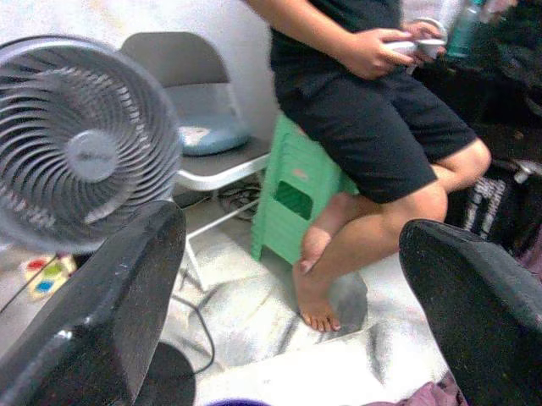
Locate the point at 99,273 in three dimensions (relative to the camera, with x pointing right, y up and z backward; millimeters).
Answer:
(-32, -13, -63)

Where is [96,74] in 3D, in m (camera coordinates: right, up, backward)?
(-0.207, 0.152, -0.403)

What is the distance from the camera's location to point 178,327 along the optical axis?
3.107 feet

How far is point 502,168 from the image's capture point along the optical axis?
1110 millimetres

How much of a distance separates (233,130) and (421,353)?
0.844m

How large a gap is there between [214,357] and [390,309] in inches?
21.84

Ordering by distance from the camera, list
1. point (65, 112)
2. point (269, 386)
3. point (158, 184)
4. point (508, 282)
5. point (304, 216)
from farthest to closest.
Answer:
1. point (304, 216)
2. point (269, 386)
3. point (158, 184)
4. point (65, 112)
5. point (508, 282)

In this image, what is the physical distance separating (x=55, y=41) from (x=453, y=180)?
87.6cm

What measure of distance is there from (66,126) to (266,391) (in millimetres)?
728

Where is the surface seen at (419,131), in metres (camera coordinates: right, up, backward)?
(0.378, 0.184, -0.883)

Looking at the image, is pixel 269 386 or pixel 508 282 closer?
pixel 508 282

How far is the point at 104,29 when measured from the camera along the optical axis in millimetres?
1006

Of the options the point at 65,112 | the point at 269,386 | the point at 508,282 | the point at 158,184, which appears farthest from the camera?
the point at 269,386

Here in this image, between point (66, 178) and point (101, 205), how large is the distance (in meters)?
0.058

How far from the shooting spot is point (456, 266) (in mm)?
76

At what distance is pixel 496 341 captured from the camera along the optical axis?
0.064 m

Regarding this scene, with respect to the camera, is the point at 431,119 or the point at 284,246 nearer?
the point at 431,119

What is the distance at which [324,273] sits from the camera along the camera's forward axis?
2.876 feet

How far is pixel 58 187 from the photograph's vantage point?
0.402m

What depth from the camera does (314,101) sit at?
0.778 metres

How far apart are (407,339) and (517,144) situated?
0.686m

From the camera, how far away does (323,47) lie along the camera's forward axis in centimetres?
71.5

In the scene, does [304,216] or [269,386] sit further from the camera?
[304,216]
